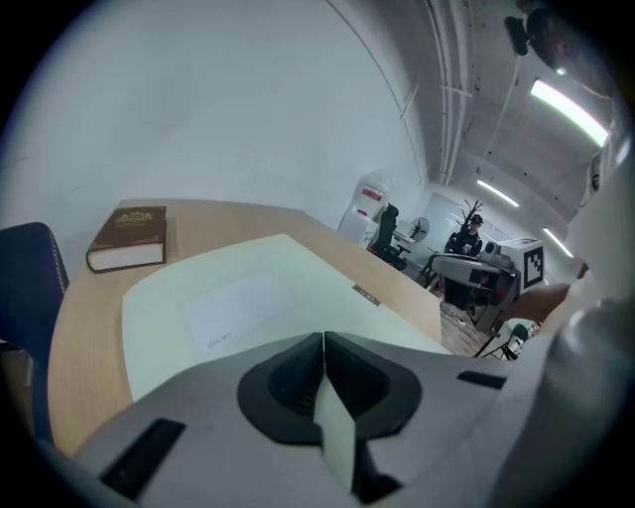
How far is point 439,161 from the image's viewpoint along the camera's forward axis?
3127mm

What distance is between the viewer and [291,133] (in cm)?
67.8

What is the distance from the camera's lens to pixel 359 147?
1.094m

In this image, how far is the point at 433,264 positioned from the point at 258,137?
0.851 meters

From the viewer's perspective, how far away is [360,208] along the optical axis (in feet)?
4.728

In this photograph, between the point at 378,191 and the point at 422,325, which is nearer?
the point at 422,325

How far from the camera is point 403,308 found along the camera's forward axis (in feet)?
1.317

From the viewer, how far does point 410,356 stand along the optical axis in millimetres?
64

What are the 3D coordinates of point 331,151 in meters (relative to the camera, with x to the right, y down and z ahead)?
(0.086, -0.752, 0.938)

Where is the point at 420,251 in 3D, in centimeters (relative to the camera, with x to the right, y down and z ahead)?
(310.7, -15.3, 413.7)

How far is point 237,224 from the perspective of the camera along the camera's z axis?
481 millimetres

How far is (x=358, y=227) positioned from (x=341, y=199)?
0.316m

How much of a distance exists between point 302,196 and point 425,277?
13.182 feet

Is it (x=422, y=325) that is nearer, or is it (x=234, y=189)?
(x=422, y=325)

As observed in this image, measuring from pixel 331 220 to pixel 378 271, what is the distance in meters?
0.939

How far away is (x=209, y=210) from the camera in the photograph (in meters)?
0.494

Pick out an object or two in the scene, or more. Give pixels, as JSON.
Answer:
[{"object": "lid", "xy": [237, 298]}]

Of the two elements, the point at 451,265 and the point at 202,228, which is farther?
the point at 202,228
